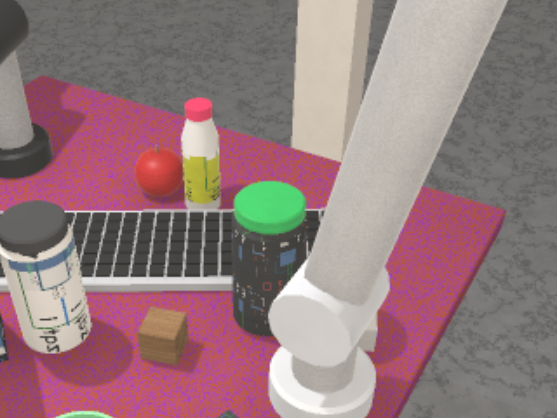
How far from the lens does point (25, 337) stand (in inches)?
26.60

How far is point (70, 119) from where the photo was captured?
1048 millimetres

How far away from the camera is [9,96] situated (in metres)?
0.880

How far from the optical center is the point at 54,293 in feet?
2.082

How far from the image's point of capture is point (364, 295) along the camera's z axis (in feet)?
1.798

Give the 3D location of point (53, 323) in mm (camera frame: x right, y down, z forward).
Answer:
(-209, 106, 652)

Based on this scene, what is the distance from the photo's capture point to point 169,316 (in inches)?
26.69

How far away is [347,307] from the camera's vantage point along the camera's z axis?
0.544 m

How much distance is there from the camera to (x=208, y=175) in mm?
842
